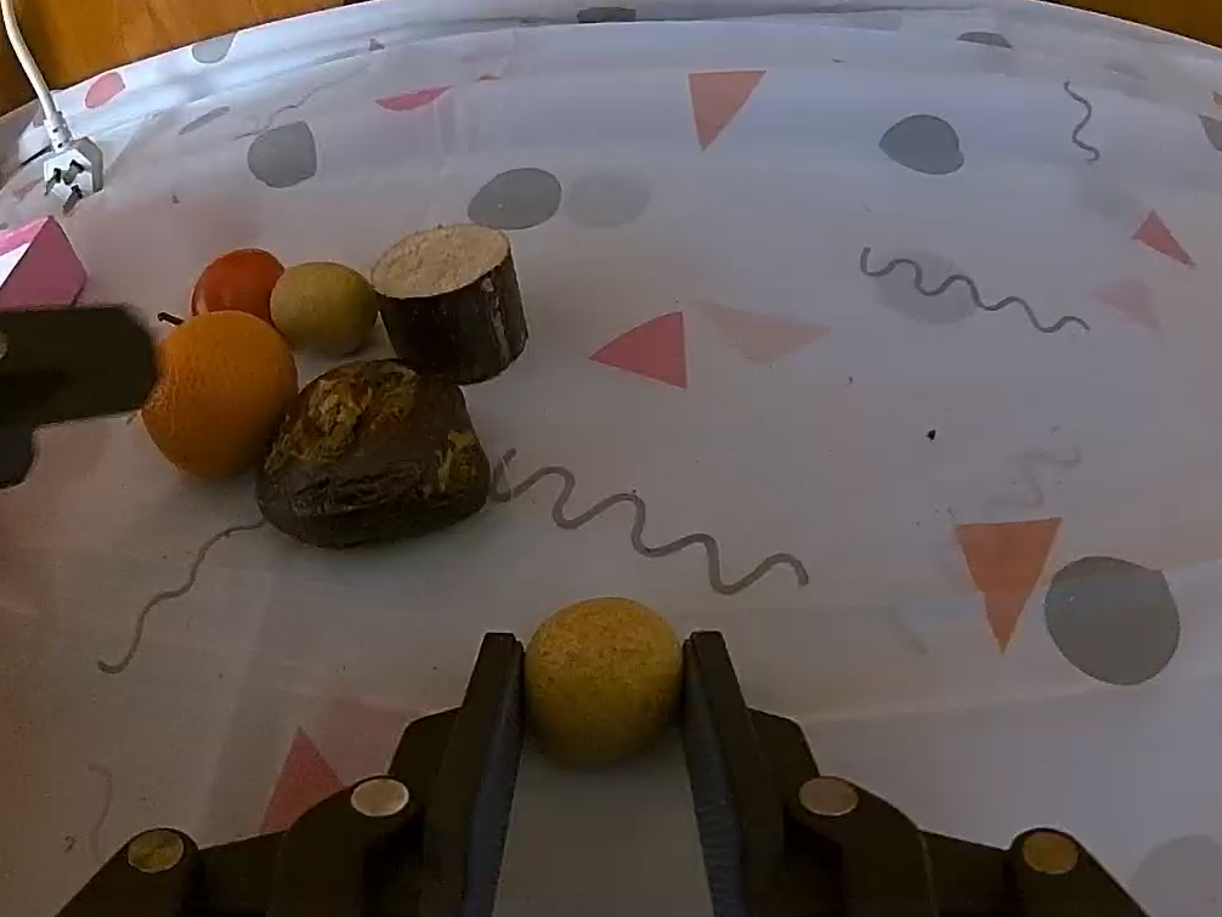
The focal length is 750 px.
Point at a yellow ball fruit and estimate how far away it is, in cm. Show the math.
Pixel: (601, 680)
Endpoints: (525, 683), (679, 683)
Span in the image = 679 - 525 = 154 px
True span: about 2.3 cm
Depth = focal length * true span / span in the image = 750 * 2.3 / 154 = 11.2 cm
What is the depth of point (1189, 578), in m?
0.118
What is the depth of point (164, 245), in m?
0.235
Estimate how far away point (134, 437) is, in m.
0.172
